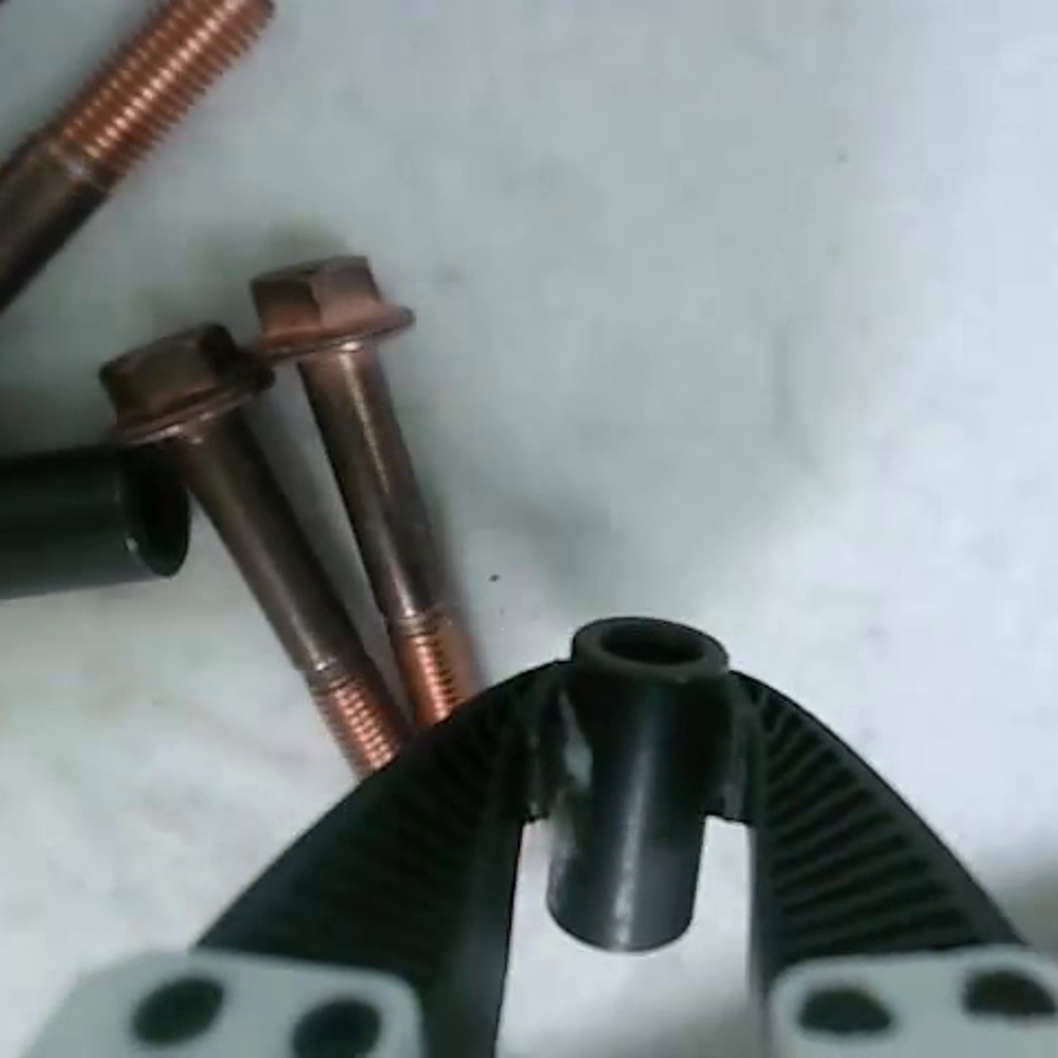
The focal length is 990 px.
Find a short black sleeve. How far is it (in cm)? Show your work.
Position in the image: (633, 796)
Opposite edges: (628, 950), (656, 621)
Span in pixels = sqrt((656 - 628)^2 + (950 - 621)^2) = 330 px
Real span: about 3.8 cm
Depth = focal length * real span / span in pixels = 990 * 3.8 / 330 = 11.4 cm
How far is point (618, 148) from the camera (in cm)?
12.9
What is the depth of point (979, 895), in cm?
8.7
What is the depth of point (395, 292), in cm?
13.0
